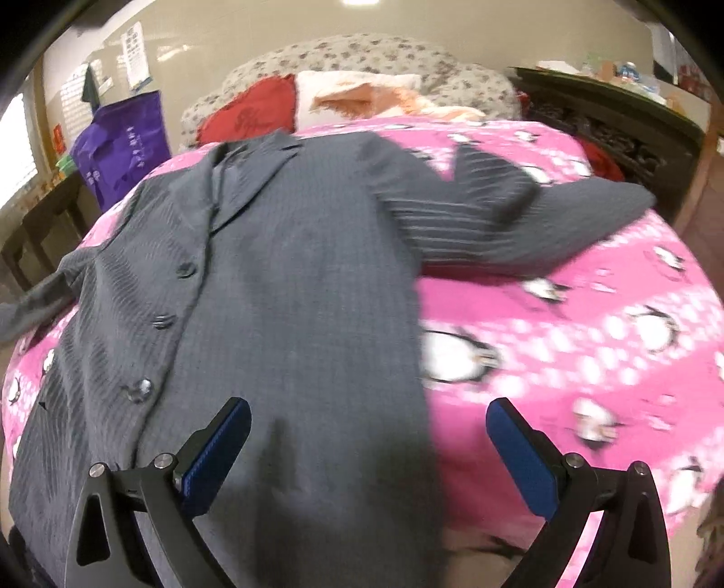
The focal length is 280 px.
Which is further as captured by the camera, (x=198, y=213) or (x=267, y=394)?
(x=198, y=213)

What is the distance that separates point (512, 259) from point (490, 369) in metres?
0.089

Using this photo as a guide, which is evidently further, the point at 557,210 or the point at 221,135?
the point at 221,135

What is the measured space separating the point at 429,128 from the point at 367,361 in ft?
1.358

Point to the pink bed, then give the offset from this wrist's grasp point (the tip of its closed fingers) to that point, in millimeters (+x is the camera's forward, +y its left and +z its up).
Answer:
(588, 326), offset (42, -179, 32)

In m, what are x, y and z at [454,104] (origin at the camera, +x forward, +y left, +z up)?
(0.693, -0.303, 0.722)

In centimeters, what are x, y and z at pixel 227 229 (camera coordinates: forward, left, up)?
(26.1, 14.6, 9.7)

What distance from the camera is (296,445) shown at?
12.8cm

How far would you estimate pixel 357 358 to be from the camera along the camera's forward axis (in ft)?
0.524

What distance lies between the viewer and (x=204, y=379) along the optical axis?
0.153 meters

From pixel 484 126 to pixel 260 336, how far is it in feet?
1.919

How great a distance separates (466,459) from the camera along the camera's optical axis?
0.424ft

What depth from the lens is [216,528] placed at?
0.095 meters

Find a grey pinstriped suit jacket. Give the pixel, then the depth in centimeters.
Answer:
(290,281), 20.4 centimeters

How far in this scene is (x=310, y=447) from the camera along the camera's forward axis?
0.127m

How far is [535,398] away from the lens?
14.6cm

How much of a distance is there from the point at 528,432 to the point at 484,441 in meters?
0.066

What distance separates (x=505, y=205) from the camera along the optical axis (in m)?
0.181

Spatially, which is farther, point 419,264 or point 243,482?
point 419,264
